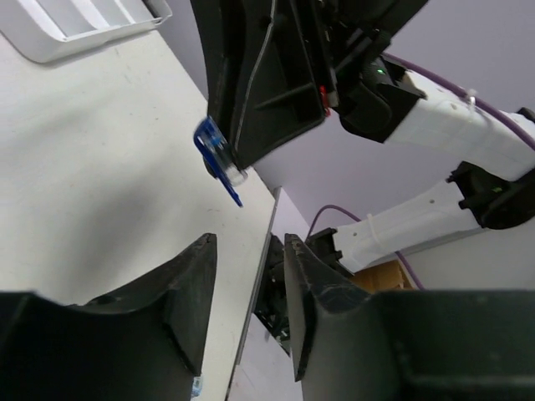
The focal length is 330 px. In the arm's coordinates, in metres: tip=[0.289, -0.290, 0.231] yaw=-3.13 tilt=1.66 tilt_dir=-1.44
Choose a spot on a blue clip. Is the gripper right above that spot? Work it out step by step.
Blue clip: at (209, 139)
Going straight down, the gripper lands at: (5, 353)
Offset right in the picture ≈ -0.039 m (as if seen from straight overhead; perspective puts the point's pixel right of the landing spot)
Offset up in the picture ≈ 0.030 m
Picture right, in the arm's axes = (cos(yaw), sin(yaw)) = (cos(-3.13), sin(-3.13)) = (-1.000, -0.012)
Picture up, in the arm's axes = (-sin(yaw), cos(yaw)) = (0.012, -1.000)
Move = offset right × picture right + offset up × picture up = -0.039 × (-1.000, -0.012) + 0.030 × (0.012, -1.000) = (0.039, -0.030) m
Goal = tip + move = (0.289, -0.290) + (0.039, -0.030) = (0.328, -0.320) m
Length of the move = √(0.039² + (-0.030)²) = 0.049 m
Lined up (within 0.02 m)? 0.049 ≥ 0.02, so no
